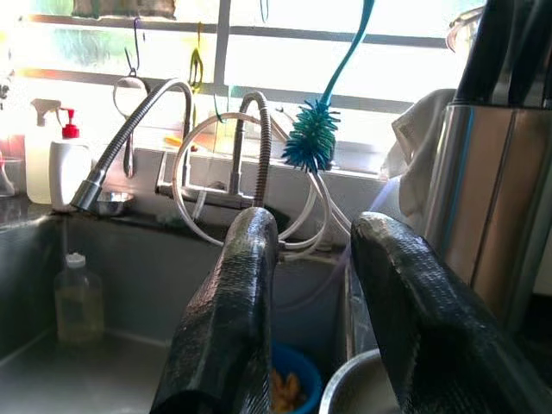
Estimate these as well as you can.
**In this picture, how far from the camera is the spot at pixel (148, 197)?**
0.679 m

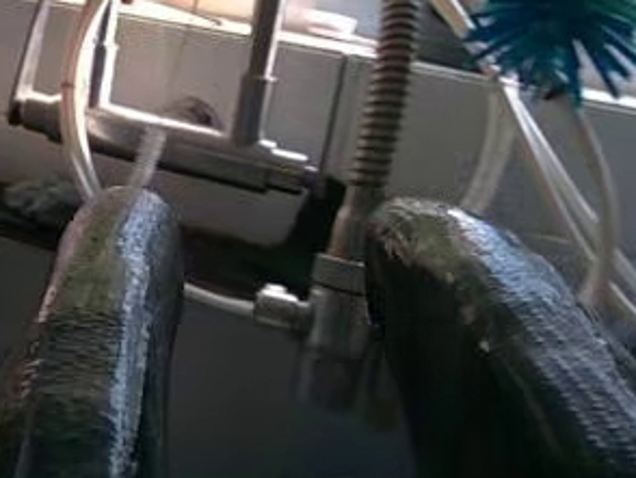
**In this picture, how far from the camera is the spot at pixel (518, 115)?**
0.418 m

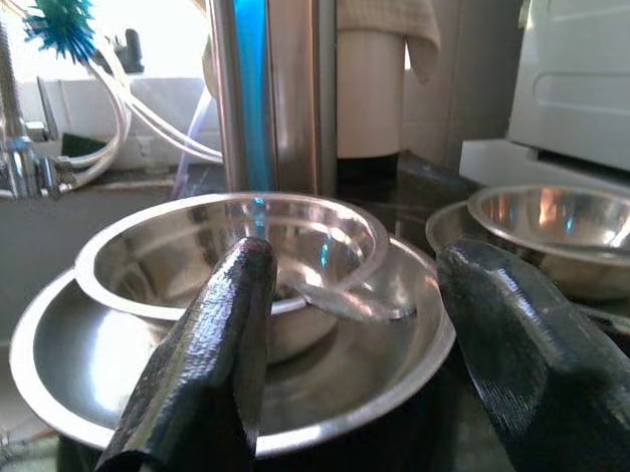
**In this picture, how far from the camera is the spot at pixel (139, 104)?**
0.452 m

